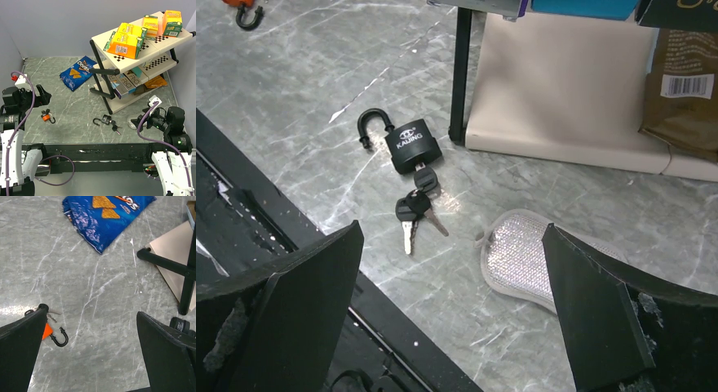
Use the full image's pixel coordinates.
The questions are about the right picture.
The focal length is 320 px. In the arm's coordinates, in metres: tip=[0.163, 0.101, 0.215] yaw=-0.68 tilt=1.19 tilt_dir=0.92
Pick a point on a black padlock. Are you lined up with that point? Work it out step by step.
Black padlock: at (413, 146)
Spot straight below the gripper: (473, 270)
Gap right in the image ≈ -0.067 m
Gap up in the image ≈ 0.135 m
Image right, in the arm's axes = (cos(yaw), sin(yaw)) = (cos(-0.68), sin(-0.68)) = (0.778, -0.629)
Image up, in the arm's axes = (-sin(yaw), cos(yaw)) = (0.629, 0.778)
Move = gap right × image right + gap up × image up = -0.067 × (0.778, -0.629) + 0.135 × (0.629, 0.778) = (0.033, 0.147) m
Goal = tip + move = (0.163, 0.101) + (0.033, 0.147) = (0.196, 0.248) m
Length of the move = √(0.033² + 0.147²) = 0.151 m
Lined up (within 0.02 m)? 0.151 ≥ 0.02, so no
